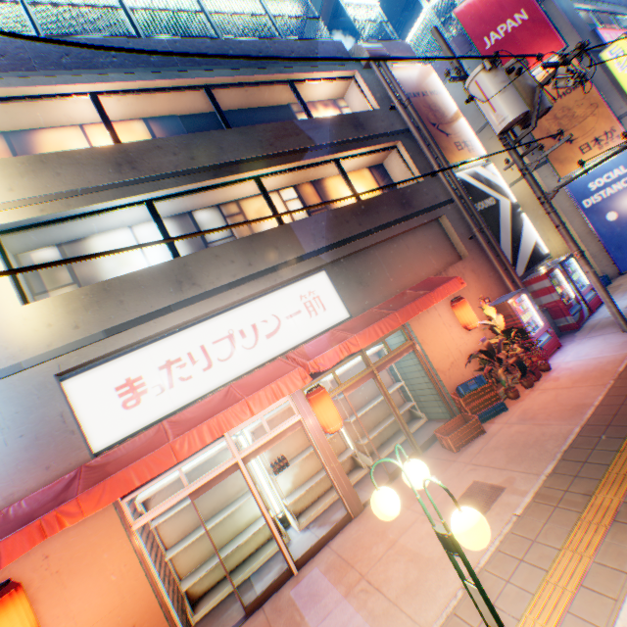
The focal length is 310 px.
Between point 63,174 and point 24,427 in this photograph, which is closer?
point 24,427

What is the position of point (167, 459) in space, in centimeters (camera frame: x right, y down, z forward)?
(-227, 227, 486)

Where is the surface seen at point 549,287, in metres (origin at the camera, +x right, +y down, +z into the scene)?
(7.71, -0.85, 10.26)

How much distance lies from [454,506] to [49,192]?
9.71 meters

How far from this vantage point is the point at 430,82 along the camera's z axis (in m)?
12.4

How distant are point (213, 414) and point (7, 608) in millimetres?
3283

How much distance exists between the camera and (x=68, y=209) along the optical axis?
20.6ft

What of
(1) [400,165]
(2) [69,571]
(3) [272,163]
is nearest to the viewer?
(2) [69,571]

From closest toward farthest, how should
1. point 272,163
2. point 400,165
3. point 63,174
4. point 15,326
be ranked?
1. point 15,326
2. point 63,174
3. point 272,163
4. point 400,165

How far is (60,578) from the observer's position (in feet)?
15.6

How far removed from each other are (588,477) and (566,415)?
6.36 feet

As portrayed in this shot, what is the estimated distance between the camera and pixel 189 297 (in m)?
6.68

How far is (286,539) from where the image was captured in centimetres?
725

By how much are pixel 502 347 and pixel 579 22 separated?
16.0m

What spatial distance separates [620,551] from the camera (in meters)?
3.53

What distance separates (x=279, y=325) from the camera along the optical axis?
24.6 ft

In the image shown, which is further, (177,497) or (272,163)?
(272,163)

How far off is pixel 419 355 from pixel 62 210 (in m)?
8.93

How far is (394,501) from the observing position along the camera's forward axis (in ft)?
9.68

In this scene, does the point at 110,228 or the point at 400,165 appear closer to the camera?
the point at 110,228

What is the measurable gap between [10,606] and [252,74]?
39.8 feet

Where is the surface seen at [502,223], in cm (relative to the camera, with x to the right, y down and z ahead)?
(686, -326, 1141)

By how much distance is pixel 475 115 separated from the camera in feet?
48.4
